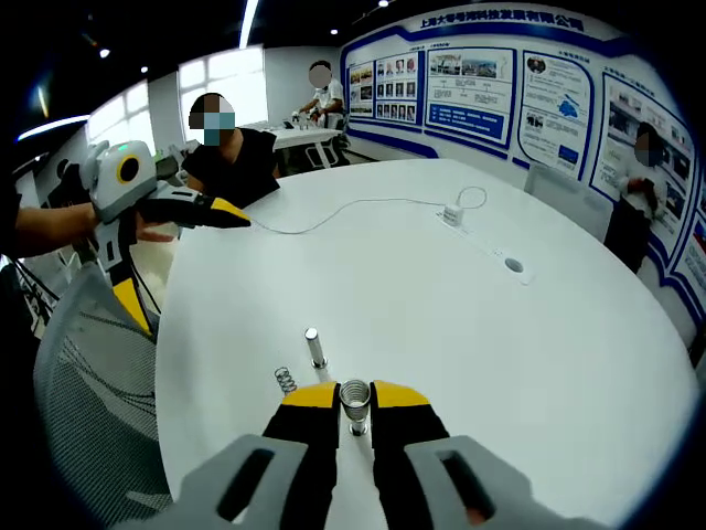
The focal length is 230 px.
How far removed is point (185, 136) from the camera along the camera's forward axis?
283.2 centimetres

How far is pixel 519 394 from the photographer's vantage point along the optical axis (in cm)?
18.9

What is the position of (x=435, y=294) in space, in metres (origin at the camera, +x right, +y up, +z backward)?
(0.110, -0.030, -0.314)

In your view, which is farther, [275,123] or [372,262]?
[275,123]

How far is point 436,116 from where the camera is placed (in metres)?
2.153

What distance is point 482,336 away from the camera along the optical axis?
0.256 meters

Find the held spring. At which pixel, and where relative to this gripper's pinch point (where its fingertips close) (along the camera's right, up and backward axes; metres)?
(355, 395), offset (-0.005, -0.003, 0.015)

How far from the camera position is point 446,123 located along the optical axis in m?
2.083

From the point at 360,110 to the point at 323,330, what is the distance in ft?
14.250

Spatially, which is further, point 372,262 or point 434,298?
point 372,262

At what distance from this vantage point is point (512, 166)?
162.5 cm

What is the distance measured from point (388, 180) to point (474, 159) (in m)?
1.934

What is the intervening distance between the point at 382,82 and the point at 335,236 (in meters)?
3.578

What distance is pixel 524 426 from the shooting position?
15.8 centimetres

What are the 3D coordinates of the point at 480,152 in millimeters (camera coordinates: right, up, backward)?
(1245, 1214, -1885)

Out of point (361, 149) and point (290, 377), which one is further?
point (361, 149)

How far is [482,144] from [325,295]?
2377mm

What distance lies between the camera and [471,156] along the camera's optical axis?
200.6 centimetres

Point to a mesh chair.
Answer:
(87,364)
